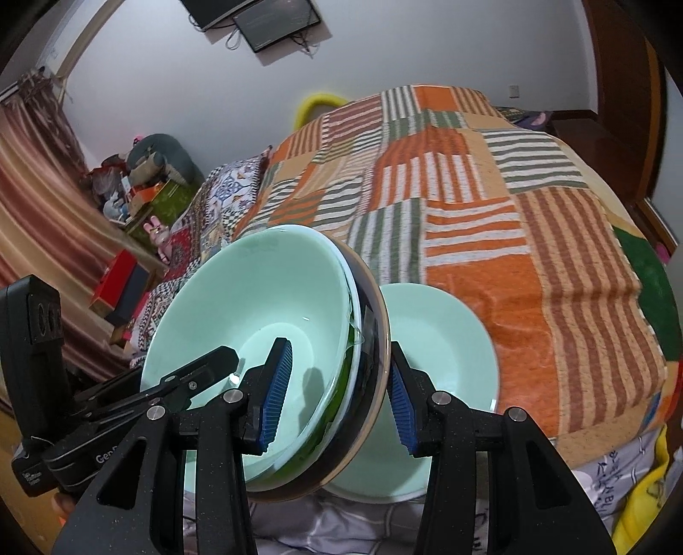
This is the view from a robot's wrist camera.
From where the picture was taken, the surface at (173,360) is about 15.1 cm away.
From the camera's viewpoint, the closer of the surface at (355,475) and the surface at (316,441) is the surface at (316,441).
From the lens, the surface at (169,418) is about 6.3 cm away.
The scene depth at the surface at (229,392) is 7.7 cm.
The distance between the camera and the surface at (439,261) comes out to 26.0 cm.
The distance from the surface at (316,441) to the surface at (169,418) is 5.2 cm.
